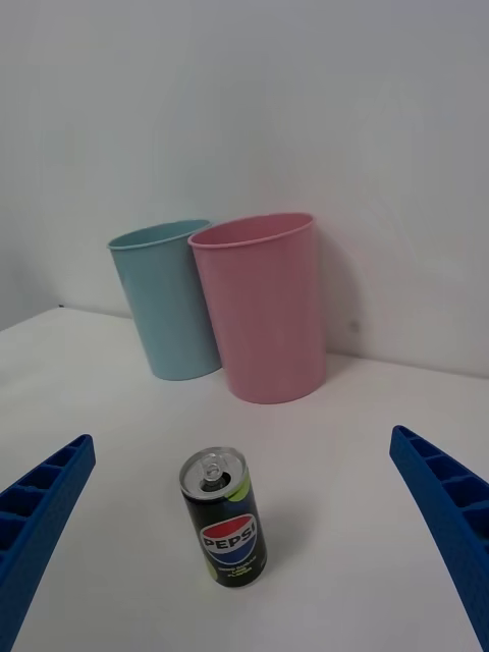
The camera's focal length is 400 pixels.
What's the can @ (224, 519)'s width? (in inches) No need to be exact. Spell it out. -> Two inches.
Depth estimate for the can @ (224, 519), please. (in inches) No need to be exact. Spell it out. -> Eleven inches.
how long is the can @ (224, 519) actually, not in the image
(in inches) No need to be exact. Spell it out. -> Four inches.
